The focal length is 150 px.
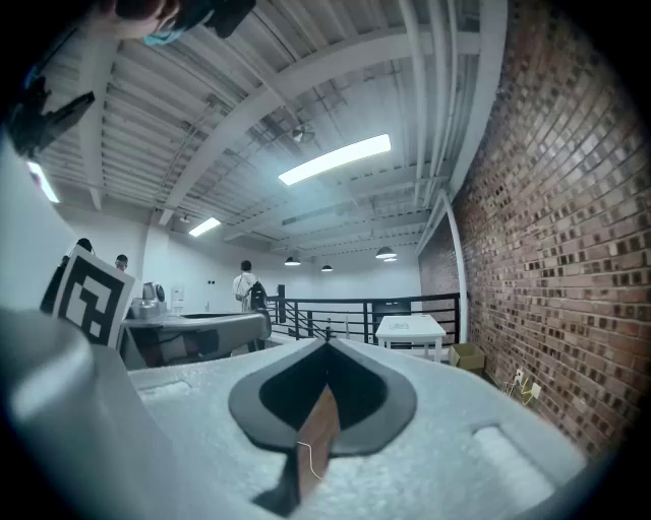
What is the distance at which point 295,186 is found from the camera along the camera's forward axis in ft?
8.744

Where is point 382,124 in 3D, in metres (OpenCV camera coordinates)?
(0.686, -1.660, 1.440)

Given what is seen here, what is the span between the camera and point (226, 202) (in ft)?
9.594

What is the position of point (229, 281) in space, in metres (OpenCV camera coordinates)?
(-3.088, 0.670, 4.405)

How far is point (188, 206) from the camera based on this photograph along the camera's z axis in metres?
2.749

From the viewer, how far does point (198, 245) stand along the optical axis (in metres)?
3.629

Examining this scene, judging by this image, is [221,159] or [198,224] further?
[198,224]

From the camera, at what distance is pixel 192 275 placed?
3.416 metres

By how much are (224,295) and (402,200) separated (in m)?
5.409

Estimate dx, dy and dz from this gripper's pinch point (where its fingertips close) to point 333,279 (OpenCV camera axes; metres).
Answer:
(0.343, 0.902, 7.542)

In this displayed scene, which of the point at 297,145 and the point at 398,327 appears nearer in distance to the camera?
the point at 398,327

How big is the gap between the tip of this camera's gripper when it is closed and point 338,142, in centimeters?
232.8

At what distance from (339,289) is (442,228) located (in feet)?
18.211

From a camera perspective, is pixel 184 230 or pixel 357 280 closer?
pixel 184 230

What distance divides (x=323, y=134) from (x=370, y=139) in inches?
34.26

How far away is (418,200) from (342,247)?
3.992 metres

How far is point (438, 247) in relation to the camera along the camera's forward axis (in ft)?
10.529

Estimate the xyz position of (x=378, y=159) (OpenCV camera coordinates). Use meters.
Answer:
(0.806, -1.555, 2.050)

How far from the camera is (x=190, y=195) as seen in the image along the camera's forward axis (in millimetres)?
2404

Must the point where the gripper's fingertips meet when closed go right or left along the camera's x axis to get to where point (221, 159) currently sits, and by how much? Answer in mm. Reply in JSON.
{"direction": "left", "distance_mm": 1549}

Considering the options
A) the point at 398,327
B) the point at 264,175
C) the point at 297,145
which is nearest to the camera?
the point at 398,327

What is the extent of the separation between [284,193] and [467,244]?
10.625ft

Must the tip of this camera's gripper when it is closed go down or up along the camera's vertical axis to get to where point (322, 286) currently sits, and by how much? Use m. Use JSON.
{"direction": "down", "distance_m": 1.299}

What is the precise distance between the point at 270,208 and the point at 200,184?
1562mm

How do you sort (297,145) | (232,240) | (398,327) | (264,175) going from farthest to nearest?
(232,240)
(264,175)
(297,145)
(398,327)

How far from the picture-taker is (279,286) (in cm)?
476.5

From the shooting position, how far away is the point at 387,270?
22.048 feet
